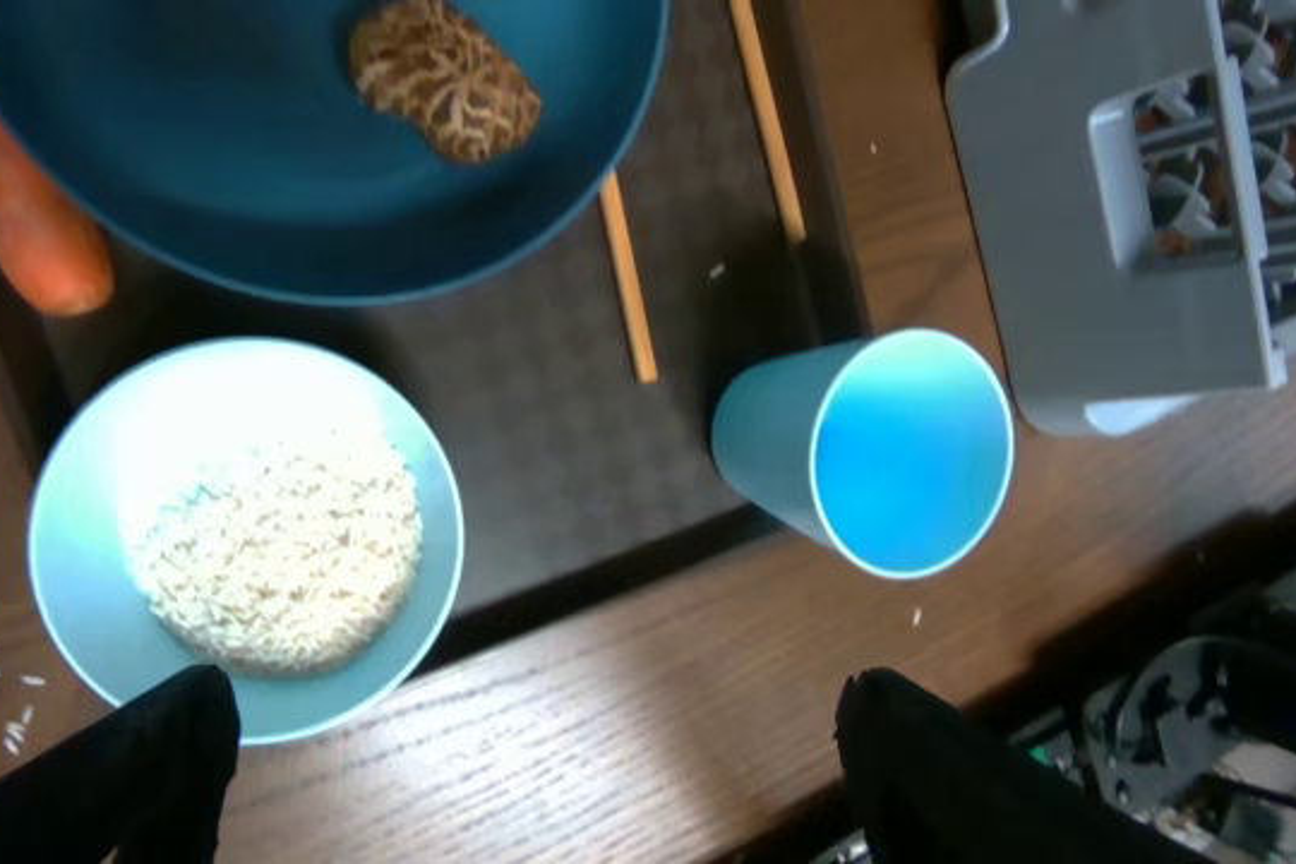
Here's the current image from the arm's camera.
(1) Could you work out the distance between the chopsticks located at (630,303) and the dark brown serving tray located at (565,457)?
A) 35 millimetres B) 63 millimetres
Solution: B) 63 millimetres
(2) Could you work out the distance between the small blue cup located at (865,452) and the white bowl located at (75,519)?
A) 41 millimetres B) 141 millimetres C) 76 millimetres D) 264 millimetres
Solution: D) 264 millimetres
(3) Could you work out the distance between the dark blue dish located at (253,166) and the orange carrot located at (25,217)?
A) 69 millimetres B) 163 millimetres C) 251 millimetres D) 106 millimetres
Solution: A) 69 millimetres
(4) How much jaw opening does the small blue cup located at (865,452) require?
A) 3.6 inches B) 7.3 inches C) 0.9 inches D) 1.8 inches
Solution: A) 3.6 inches
